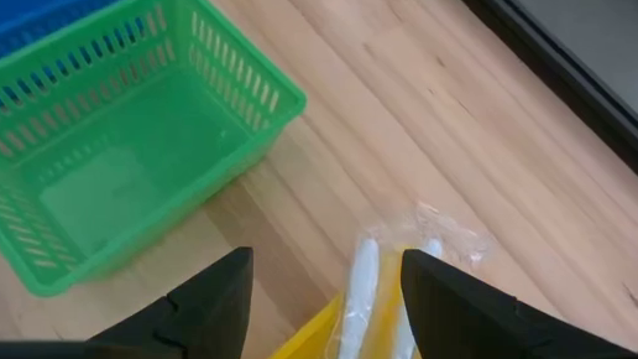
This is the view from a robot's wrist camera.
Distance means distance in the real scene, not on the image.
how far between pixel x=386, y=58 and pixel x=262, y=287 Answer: Roughly 19.3 cm.
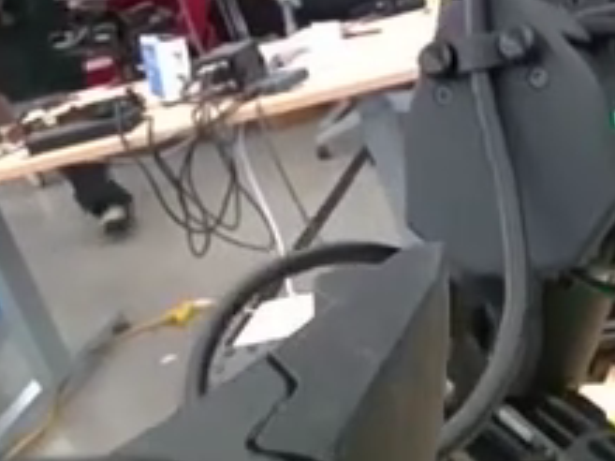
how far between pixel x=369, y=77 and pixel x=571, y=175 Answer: Roughly 165.1 cm.
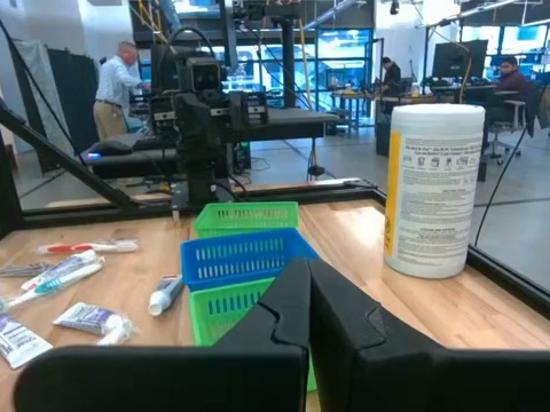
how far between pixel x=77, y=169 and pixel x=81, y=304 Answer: Roughly 34.5 cm.
